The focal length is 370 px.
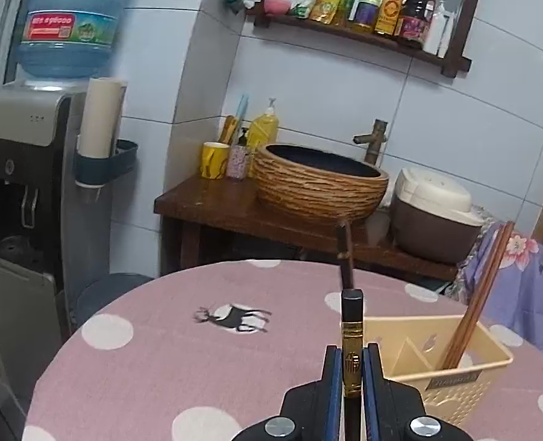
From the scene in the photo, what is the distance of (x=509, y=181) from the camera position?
3.896 ft

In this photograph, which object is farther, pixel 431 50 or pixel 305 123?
pixel 305 123

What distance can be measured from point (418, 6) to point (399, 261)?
81.7 centimetres

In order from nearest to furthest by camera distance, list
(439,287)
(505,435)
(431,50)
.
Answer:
(505,435) → (439,287) → (431,50)

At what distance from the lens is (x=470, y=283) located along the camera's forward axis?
2.698ft

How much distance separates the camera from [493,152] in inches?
46.03

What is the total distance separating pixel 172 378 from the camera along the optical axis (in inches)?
14.90

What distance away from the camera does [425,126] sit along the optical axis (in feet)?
3.907

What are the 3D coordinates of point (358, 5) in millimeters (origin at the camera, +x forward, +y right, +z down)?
(1029, 240, -705)

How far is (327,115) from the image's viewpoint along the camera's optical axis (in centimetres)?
123.6

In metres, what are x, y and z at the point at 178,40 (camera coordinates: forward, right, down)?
(0.848, -0.257, -0.458)

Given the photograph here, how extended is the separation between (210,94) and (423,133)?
736 mm

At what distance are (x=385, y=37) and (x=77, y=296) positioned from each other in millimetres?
1186

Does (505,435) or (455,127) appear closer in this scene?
(505,435)

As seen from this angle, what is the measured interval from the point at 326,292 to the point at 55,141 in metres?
0.635

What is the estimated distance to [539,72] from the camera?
3.399 feet

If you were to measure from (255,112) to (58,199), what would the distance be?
74.7 cm

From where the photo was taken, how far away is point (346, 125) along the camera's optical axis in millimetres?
1237

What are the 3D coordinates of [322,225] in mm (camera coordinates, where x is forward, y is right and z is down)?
(923, 127, 13)

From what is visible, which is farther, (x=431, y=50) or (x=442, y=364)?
(x=431, y=50)

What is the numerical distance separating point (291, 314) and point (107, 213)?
0.706 m

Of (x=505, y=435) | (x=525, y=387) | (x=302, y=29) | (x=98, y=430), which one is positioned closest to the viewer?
(x=98, y=430)

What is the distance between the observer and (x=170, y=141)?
940mm
